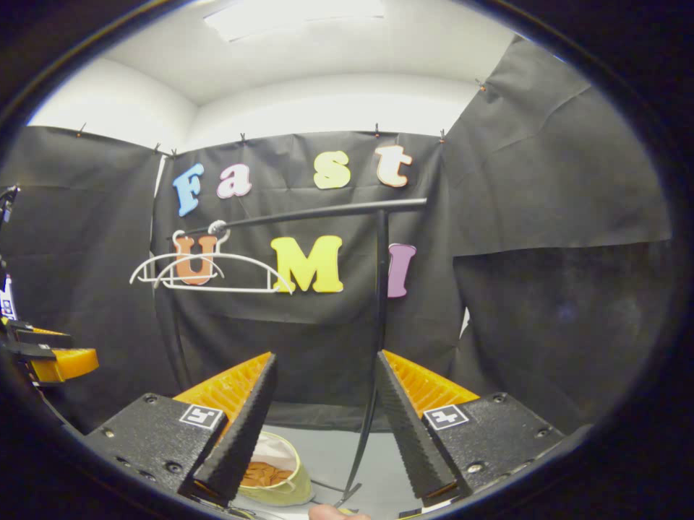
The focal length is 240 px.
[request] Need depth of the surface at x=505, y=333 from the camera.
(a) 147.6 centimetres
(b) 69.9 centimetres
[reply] (b)
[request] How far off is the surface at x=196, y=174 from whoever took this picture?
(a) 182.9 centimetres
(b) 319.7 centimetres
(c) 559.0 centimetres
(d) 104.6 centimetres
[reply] (d)
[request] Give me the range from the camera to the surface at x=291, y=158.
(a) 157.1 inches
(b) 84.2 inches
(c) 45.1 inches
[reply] (c)
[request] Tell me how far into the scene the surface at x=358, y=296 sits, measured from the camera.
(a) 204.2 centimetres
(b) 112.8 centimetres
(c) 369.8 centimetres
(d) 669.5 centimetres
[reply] (b)
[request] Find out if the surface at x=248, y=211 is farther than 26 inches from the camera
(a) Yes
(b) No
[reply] (a)
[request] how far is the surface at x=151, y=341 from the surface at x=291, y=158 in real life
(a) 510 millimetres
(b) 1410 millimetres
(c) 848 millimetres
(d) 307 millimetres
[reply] (b)
